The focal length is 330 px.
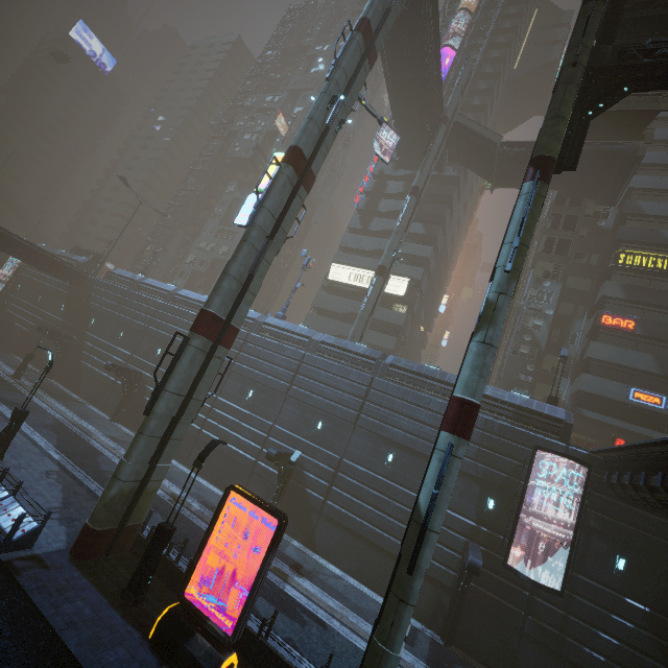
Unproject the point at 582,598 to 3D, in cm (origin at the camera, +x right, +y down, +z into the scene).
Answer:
(1231, 1308, 1652)

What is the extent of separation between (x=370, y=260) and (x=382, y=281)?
11980 mm

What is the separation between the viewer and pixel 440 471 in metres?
8.54

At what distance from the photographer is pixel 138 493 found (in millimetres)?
13219

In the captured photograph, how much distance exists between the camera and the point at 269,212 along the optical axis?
608 inches

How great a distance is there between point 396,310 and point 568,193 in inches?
831

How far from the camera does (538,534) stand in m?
18.0

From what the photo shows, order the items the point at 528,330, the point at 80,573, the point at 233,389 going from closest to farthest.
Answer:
the point at 80,573, the point at 233,389, the point at 528,330

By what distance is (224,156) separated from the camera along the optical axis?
62.2m

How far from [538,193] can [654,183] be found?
3265 centimetres

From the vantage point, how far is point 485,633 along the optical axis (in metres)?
17.3

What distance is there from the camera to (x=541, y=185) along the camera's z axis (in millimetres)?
11266

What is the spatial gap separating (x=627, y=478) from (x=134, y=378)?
35235 millimetres

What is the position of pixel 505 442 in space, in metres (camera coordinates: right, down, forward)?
(10.20, 6.42, 19.84)

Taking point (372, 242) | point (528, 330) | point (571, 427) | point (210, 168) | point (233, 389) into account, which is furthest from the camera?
point (210, 168)

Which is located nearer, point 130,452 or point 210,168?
point 130,452

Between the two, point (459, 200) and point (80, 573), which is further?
point (459, 200)

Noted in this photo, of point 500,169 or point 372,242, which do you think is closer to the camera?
point 500,169

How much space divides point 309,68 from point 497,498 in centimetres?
8032

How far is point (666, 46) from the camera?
12883mm

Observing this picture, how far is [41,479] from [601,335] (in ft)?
131

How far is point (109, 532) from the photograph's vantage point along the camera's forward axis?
12586 mm

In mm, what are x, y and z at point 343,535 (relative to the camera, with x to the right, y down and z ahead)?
(627, 12774, 21125)
